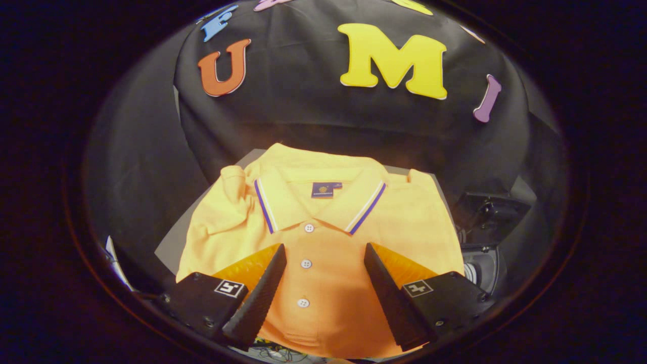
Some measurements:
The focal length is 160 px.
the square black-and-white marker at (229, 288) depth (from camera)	0.06 metres.
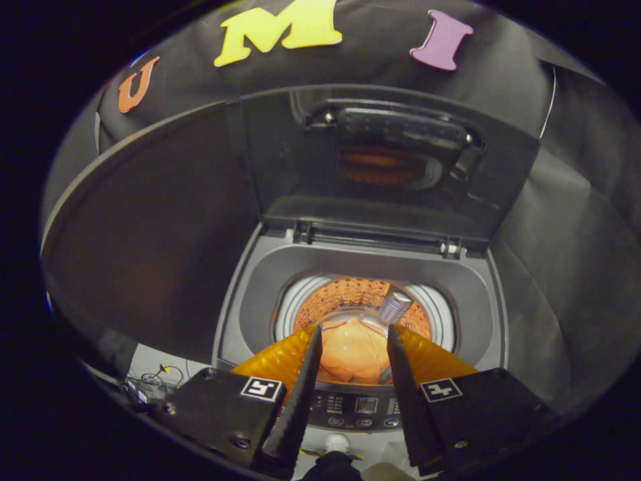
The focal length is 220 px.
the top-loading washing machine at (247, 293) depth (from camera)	0.25 metres.
